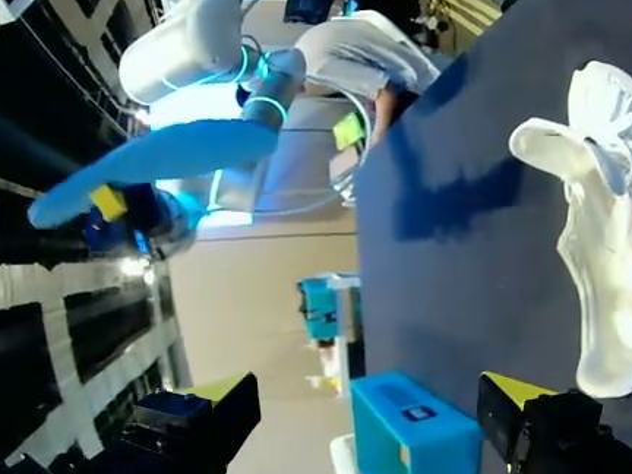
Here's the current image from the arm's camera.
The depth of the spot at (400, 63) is 92.5 centimeters.
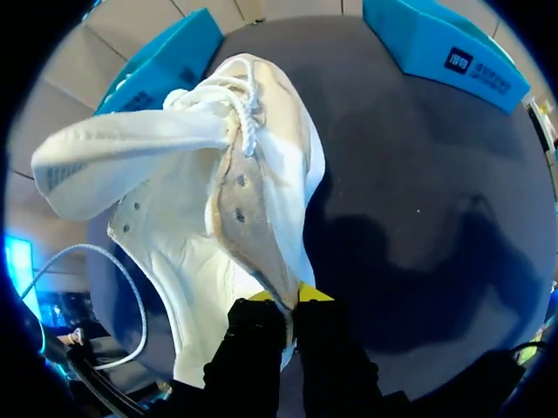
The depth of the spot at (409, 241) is 17.6 centimeters.
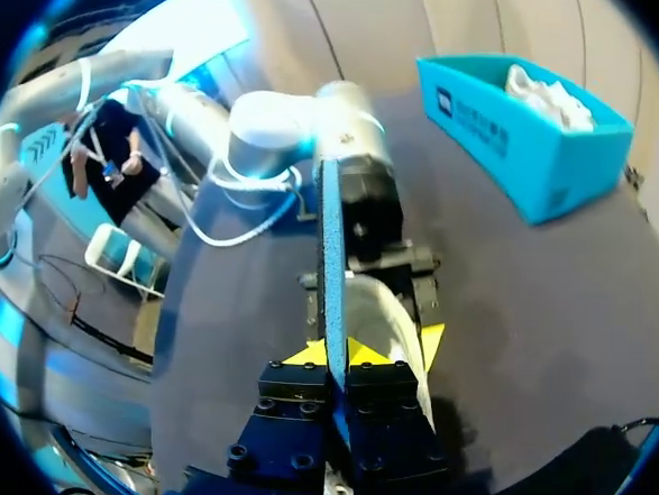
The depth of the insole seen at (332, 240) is 9.4 centimeters.
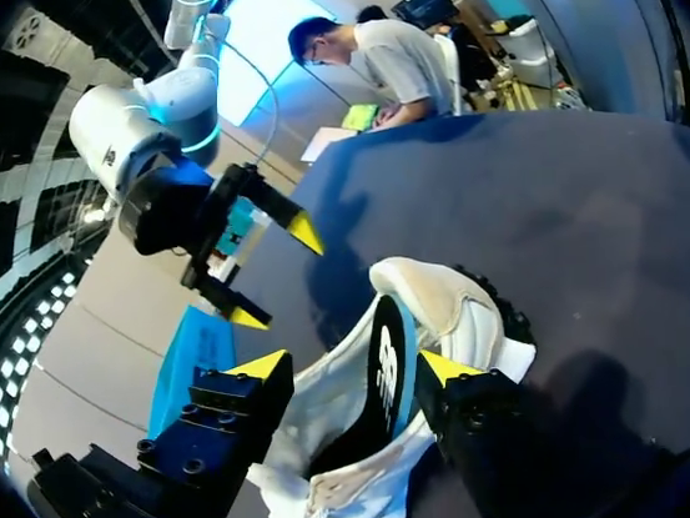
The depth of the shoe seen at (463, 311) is 11.3 centimeters.
